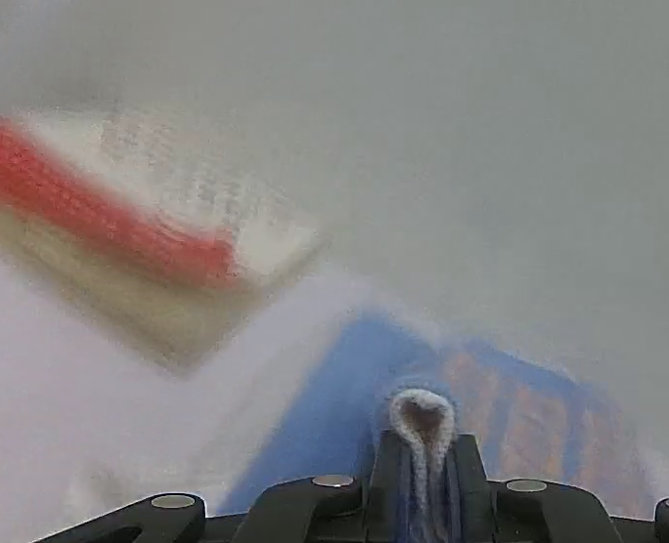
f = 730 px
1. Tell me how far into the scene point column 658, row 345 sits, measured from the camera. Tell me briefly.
About 53.3 centimetres.
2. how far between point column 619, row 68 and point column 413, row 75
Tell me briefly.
Estimated: 15.7 centimetres.
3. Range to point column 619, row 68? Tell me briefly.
The camera is 50.9 centimetres from point column 619, row 68.
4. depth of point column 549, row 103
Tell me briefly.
Point column 549, row 103 sits about 52.5 centimetres away.
